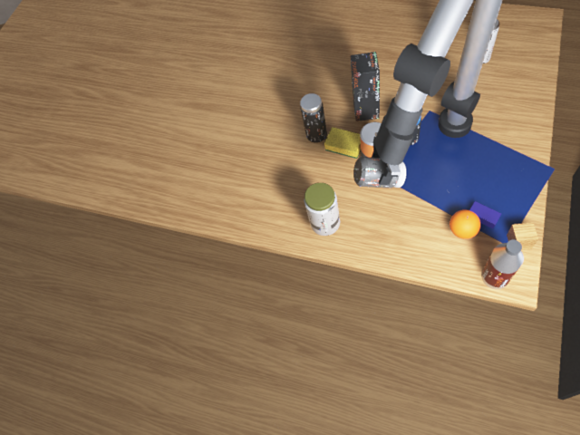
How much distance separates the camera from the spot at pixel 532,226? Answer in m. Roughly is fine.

1.1 m

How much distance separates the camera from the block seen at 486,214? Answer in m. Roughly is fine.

1.2 m

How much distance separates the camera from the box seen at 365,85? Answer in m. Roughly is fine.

1.3 m

